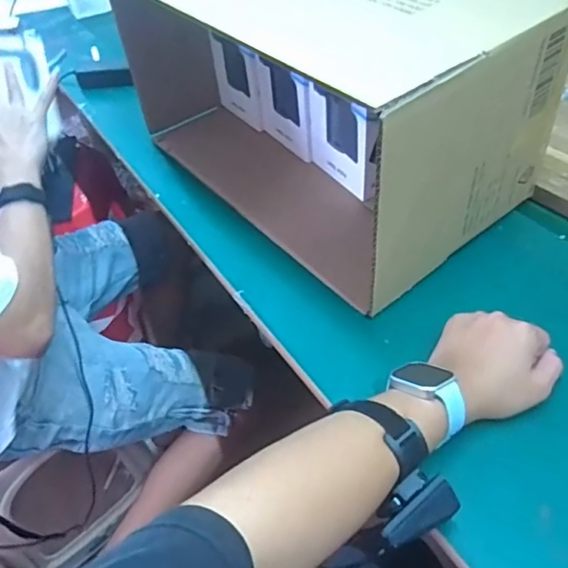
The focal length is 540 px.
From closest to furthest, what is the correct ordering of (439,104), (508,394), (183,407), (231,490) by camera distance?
1. (231,490)
2. (439,104)
3. (508,394)
4. (183,407)

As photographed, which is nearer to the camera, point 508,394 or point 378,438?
point 378,438

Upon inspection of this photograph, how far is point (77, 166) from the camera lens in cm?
124.8

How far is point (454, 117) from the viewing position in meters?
0.460

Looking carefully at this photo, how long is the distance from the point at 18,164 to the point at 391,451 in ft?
1.849

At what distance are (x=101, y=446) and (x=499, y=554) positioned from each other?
57.6cm

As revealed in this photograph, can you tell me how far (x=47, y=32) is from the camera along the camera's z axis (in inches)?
42.34

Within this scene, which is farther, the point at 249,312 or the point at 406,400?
the point at 249,312

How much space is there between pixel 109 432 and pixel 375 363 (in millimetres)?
452

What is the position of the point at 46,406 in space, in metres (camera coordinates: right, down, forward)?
(-0.326, 0.167, 0.750)

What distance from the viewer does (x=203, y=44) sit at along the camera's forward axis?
76.9 centimetres

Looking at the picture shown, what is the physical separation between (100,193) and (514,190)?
0.962 metres

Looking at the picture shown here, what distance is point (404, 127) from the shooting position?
1.387 feet

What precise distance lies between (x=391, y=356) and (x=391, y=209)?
0.158 metres

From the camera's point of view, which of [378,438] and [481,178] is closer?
[378,438]

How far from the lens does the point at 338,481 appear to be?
353 mm

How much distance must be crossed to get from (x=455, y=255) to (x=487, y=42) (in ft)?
0.781

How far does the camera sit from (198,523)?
0.963 feet

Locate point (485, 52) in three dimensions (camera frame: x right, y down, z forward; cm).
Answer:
(16.7, -19.2, 44.2)

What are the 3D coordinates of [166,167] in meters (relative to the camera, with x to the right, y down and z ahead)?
(-0.174, -0.172, 0.790)

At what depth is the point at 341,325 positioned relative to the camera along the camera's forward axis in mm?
583

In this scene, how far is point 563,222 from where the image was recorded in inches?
25.08

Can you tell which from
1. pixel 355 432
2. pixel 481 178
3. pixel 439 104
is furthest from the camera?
pixel 481 178
